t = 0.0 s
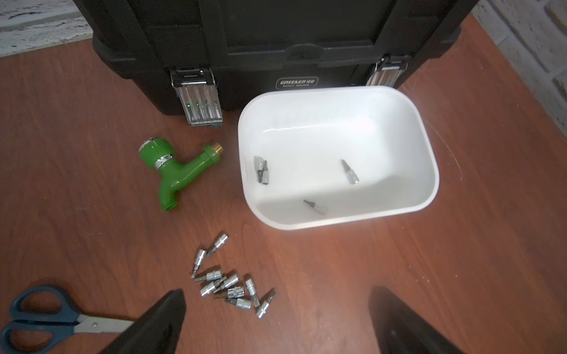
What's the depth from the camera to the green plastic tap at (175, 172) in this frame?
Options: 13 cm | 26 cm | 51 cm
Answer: 26 cm
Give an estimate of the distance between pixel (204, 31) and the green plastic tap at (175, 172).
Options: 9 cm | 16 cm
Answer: 16 cm
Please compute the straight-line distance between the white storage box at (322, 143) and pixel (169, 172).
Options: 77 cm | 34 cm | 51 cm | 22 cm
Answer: 22 cm
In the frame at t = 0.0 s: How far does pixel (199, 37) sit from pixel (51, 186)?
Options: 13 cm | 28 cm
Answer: 28 cm
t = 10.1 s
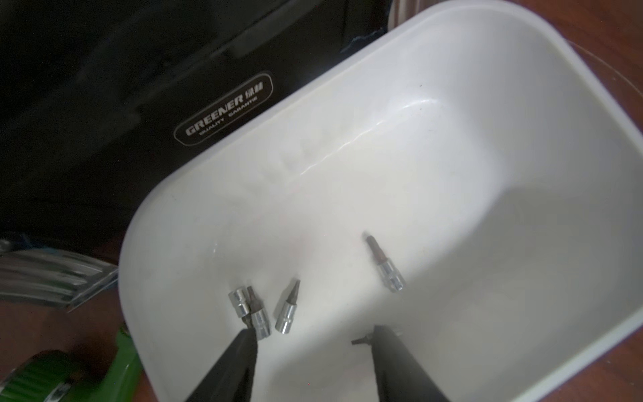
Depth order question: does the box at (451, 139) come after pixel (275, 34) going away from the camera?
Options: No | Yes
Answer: Yes
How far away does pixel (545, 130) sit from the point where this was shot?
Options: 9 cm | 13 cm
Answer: 13 cm
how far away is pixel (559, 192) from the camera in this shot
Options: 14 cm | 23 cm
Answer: 14 cm
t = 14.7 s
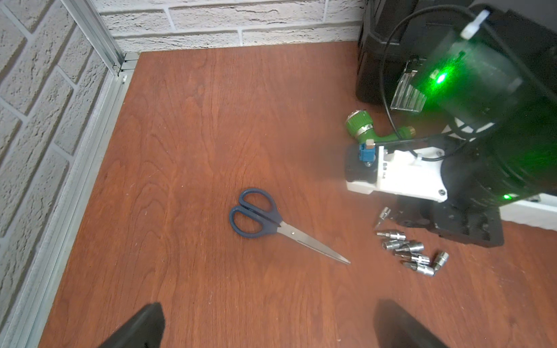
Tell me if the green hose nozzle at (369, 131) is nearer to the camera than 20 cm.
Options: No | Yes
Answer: No
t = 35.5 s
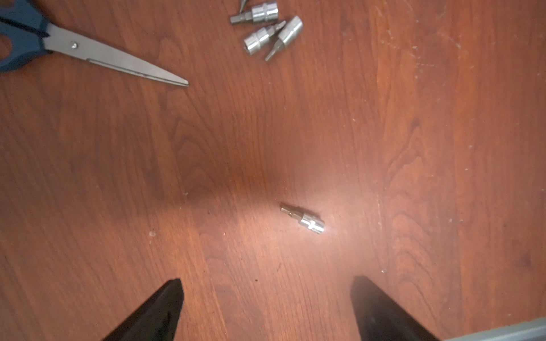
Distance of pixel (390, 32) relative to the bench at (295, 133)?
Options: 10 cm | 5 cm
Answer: 10 cm
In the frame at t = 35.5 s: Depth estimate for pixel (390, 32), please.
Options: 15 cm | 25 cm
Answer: 15 cm
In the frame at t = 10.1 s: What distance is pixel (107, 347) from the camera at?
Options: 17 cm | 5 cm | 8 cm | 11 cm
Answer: 17 cm
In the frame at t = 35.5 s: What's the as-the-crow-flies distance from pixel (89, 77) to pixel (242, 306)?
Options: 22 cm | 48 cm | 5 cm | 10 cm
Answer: 22 cm
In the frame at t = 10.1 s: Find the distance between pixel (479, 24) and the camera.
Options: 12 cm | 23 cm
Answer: 12 cm
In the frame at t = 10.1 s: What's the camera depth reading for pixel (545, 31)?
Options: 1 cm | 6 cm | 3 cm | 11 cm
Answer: 11 cm
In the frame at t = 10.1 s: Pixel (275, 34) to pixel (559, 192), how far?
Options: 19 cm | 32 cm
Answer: 19 cm
